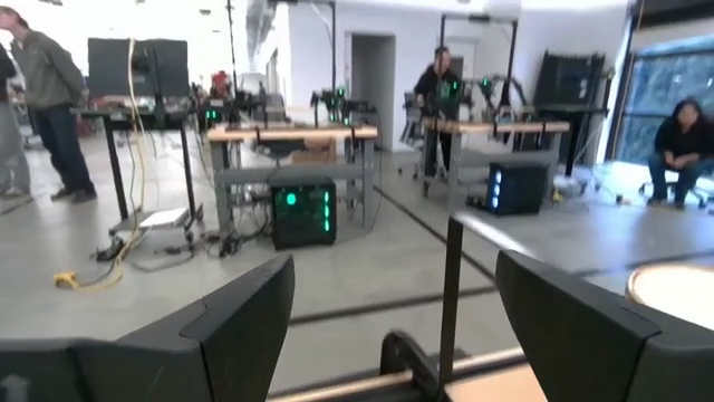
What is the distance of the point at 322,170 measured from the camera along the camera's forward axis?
2.637m

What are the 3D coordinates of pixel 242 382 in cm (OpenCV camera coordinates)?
(-2.4, 3.6, 7.3)

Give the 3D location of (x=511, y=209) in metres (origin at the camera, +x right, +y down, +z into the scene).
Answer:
(1.366, 0.043, 3.267)

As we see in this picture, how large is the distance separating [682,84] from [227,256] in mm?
5094

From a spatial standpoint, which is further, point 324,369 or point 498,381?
point 324,369

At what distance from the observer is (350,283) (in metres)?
2.142

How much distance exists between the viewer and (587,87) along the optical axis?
345.4cm

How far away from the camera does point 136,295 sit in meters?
1.970

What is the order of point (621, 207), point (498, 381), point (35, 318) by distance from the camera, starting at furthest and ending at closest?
point (621, 207) > point (35, 318) > point (498, 381)

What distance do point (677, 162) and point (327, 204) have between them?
3.321 meters

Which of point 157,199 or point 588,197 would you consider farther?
point 588,197

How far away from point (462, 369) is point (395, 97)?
5459 mm

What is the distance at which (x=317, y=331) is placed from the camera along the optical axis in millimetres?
1709

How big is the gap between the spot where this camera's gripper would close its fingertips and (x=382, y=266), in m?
2.283

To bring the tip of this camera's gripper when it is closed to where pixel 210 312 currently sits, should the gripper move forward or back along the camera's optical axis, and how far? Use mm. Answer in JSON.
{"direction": "back", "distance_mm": 41}

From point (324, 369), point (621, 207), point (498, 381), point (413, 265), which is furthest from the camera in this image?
point (621, 207)

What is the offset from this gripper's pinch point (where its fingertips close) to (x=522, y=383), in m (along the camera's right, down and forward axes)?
(0.118, 0.122, 0.174)

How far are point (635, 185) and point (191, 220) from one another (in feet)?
14.735

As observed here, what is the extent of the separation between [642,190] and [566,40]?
6.415 ft

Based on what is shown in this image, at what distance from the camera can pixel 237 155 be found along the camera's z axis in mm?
2615

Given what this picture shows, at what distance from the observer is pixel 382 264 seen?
94.19 inches

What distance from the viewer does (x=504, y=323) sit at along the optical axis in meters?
1.793

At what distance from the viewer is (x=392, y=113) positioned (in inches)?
217.23

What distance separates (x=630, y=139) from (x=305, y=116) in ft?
13.555

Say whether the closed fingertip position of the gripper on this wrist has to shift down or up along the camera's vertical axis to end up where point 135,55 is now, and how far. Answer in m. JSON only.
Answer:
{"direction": "up", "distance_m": 1.004}

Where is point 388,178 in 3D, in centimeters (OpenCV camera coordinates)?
(36.3, -34.2, 468.6)

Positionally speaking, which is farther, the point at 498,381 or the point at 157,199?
the point at 157,199
